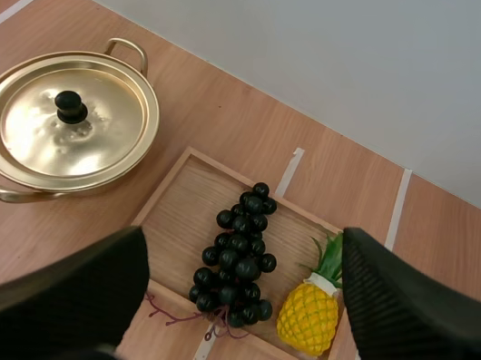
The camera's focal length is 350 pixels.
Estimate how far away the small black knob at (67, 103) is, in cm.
34.0
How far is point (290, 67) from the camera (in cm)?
47.4
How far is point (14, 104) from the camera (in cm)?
36.0
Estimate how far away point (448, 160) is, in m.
0.490
